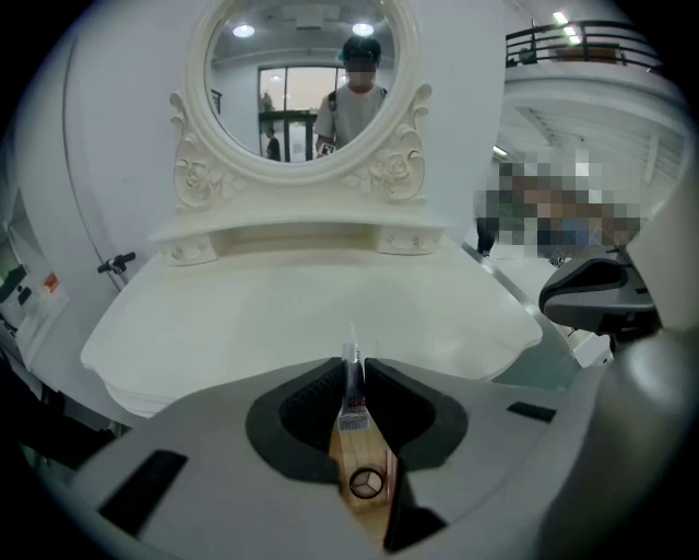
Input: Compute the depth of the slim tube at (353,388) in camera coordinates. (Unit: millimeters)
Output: 95 mm
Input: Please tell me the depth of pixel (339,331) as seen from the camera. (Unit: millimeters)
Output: 222 mm
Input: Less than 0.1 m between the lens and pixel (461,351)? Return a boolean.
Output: False
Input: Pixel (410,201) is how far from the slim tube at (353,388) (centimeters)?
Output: 46.6 cm
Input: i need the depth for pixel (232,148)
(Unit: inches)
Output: 10.5 in
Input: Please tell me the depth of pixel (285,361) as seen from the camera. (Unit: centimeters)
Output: 18.3 cm
